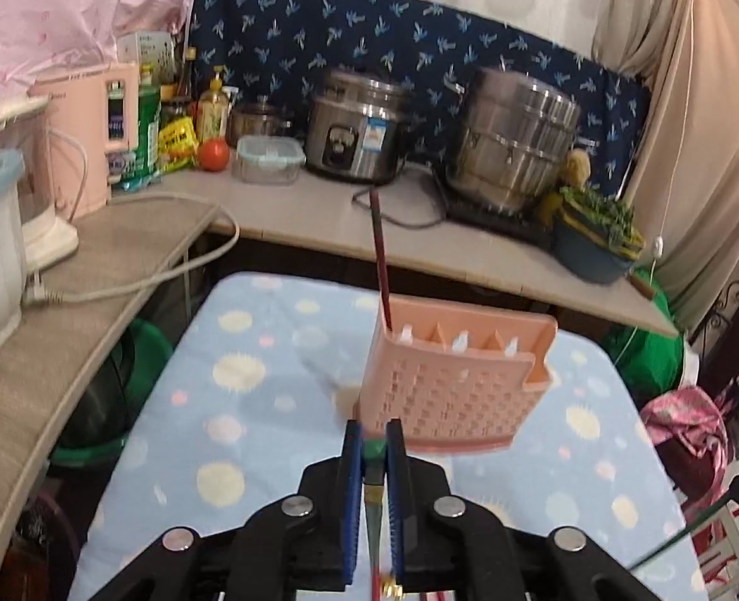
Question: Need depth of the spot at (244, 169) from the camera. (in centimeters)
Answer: Approximately 77.7 centimetres.

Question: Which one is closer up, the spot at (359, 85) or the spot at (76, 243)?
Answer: The spot at (76, 243), I think.

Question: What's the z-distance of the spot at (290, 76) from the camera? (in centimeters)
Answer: About 101.7 centimetres from the camera.

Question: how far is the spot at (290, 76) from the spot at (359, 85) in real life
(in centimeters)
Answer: ~36.9 centimetres

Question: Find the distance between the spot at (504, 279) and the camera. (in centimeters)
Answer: It's about 69.5 centimetres away.

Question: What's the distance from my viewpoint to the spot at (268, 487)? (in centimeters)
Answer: I'd say 31.9 centimetres.

